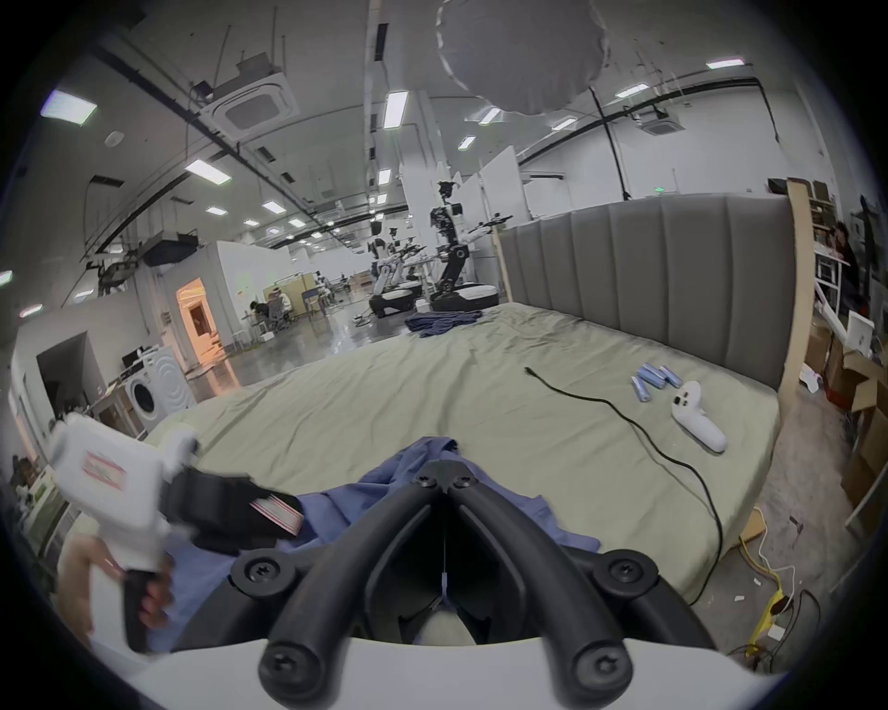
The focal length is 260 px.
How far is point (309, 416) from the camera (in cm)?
57.8
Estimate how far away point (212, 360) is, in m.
4.932
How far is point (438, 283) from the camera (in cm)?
273.6
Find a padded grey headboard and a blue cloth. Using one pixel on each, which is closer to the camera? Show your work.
Padded grey headboard: pixel (658, 257), depth ≈ 43.5 cm
Blue cloth: pixel (430, 324), depth ≈ 107.9 cm
Comparison: 43.5 < 107.9
Closer to the camera: padded grey headboard
